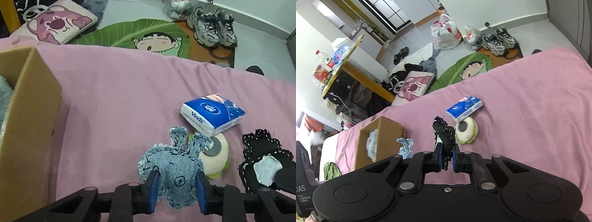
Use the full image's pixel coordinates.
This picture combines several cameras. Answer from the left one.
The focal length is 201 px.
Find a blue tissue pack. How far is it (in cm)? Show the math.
Location: (212, 114)
Edges: (190, 100), (230, 127)
Size in pixels = sqrt((230 - 190)^2 + (127 - 100)^2) = 48 px
True size: about 5.6 cm
Distance = focal length * true size / size in pixels = 201 * 5.6 / 48 = 23.4 cm
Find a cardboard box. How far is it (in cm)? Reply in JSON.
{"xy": [29, 121], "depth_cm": 14.0}
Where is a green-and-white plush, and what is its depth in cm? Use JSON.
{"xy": [216, 157], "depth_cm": 21.5}
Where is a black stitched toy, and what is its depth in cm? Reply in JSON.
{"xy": [265, 161], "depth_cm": 16.2}
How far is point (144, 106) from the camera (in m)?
0.25
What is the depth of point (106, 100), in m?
0.24
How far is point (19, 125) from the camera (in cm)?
12.4
